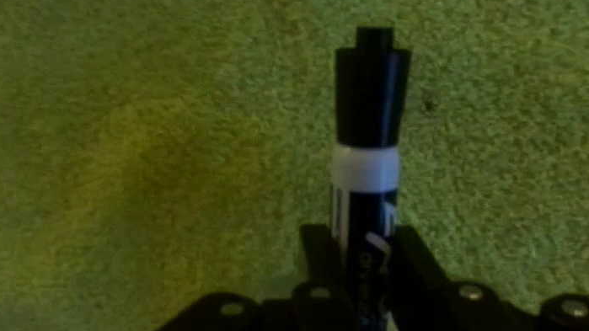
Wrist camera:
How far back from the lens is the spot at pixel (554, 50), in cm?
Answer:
17.9 cm
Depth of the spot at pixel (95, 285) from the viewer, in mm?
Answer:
225 mm
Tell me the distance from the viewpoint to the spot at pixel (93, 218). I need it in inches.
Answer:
8.6 in
